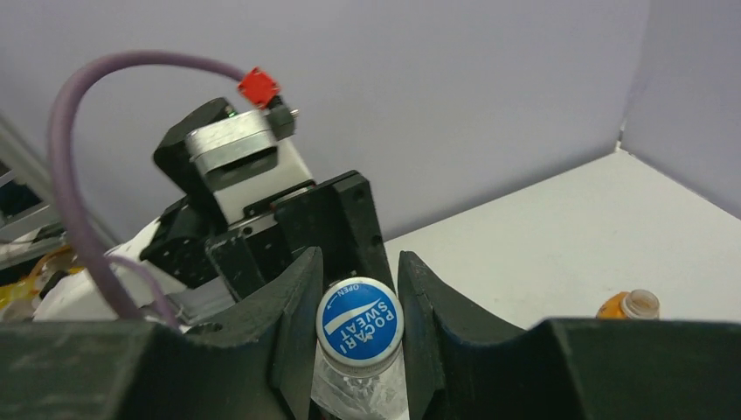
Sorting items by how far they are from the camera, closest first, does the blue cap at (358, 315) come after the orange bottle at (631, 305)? No
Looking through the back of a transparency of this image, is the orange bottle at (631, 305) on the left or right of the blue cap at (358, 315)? Left
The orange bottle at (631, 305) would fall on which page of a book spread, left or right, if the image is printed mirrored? Left
